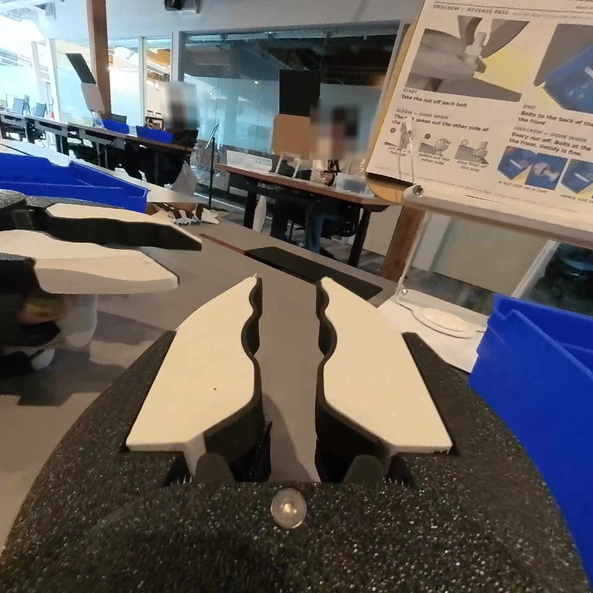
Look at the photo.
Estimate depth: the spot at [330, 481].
17.4 centimetres.
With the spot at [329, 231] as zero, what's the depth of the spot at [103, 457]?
-252.8 centimetres.
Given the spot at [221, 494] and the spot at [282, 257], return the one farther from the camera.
The spot at [282, 257].
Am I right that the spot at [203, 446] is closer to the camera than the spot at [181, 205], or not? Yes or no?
Yes.
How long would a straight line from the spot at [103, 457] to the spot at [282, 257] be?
53.9 centimetres.
